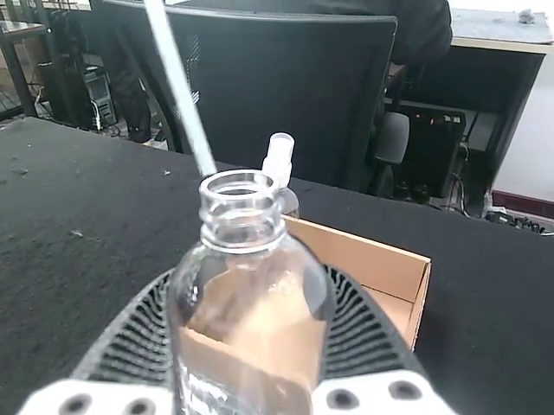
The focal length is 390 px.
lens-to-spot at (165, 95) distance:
75 centimeters
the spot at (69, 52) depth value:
192 centimeters
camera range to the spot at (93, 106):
211 centimeters
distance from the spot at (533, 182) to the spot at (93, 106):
213 centimeters
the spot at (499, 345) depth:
30 centimeters
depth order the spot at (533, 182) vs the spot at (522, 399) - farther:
the spot at (533, 182)
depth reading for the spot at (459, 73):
150 centimeters
